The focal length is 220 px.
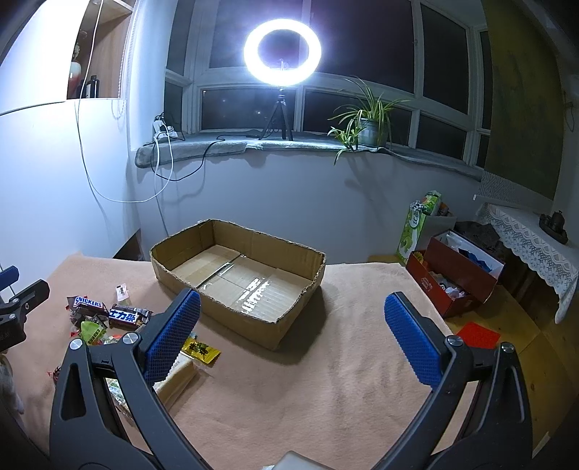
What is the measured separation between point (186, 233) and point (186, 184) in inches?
15.84

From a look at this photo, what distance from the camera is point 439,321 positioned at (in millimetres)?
281

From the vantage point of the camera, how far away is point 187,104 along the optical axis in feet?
3.842

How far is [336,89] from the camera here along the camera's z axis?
1258 mm

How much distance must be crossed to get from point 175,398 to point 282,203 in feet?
2.236

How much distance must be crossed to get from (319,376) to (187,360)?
0.154 metres

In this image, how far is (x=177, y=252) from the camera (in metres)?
0.382

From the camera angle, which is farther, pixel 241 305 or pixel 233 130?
pixel 233 130

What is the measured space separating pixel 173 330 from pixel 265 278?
30.5 centimetres

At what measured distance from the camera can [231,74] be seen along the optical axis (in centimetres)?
114.6

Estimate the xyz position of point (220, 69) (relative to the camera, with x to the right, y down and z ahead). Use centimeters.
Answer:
(-45.9, -102.4, 112.0)

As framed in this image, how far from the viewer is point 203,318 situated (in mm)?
290

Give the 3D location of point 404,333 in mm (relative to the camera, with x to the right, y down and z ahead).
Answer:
(51, 48, 84)

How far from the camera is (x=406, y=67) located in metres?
1.191

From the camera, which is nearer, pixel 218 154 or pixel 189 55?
pixel 218 154

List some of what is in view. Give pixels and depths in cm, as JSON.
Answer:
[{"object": "yellow packet", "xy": [201, 349], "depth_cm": 23.7}, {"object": "red box", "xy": [456, 286], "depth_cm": 60.8}, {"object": "green carton", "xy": [415, 227], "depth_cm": 79.4}, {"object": "tripod", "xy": [282, 47], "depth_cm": 59.2}, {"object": "potted plant", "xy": [369, 126], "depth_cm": 65.3}]

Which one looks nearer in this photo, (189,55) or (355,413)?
(355,413)

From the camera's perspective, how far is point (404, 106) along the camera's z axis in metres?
1.313
